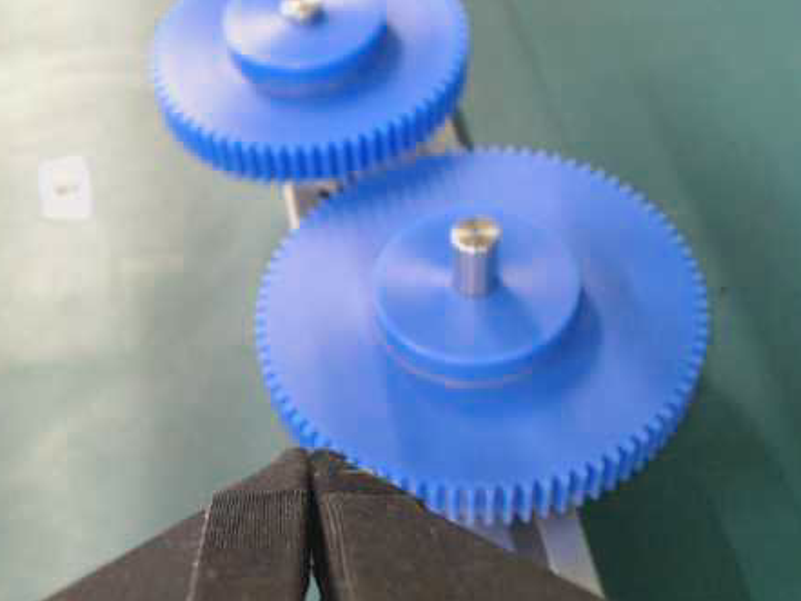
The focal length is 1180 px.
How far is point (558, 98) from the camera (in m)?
0.42
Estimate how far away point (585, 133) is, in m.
0.41
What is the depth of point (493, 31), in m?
0.44
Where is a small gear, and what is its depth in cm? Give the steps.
Location: (282, 88)
Edge pixels: (155, 88), (462, 88)
Size in pixels = 462 - 155 = 307 px
True size: about 8.5 cm
Distance = focal length * true size / size in pixels = 1180 * 8.5 / 307 = 32.7 cm
